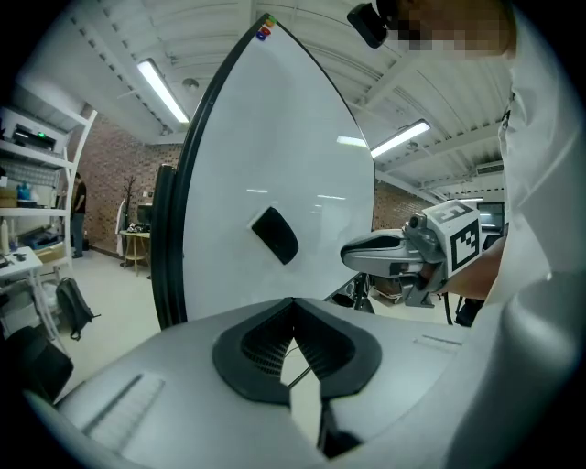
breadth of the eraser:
0.07 m
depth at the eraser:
0.28 m
